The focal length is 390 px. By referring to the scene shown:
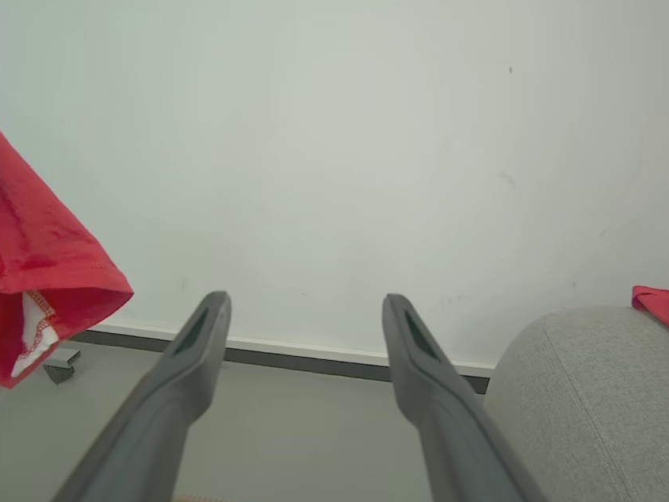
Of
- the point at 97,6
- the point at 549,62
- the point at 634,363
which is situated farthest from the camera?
the point at 97,6

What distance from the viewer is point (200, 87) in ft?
2.24

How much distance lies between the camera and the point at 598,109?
1.930 ft

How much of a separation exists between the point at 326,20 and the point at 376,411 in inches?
27.40

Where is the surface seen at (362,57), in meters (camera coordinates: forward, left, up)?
(0.622, -0.042, 0.300)

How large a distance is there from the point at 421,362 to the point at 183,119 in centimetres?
74.2

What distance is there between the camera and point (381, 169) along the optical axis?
0.68 m

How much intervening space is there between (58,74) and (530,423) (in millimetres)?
947

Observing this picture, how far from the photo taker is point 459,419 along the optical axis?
0.07 m

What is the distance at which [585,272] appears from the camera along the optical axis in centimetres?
67.6

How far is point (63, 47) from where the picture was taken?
698mm

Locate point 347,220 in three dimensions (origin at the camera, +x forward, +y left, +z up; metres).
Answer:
(0.723, -0.022, 0.055)

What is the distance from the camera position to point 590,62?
0.57 m

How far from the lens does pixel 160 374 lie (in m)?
0.08

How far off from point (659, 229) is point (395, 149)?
0.44 meters

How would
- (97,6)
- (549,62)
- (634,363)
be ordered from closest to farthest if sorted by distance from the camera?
(634,363) < (549,62) < (97,6)

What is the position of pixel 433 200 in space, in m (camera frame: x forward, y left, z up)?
(0.680, -0.167, 0.086)

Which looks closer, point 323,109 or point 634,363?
point 634,363

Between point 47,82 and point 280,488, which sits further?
point 47,82

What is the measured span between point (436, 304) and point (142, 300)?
0.66m

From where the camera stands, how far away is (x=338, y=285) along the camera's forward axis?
774 mm

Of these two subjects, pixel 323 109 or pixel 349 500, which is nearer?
pixel 349 500

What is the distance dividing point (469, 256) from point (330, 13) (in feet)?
1.50
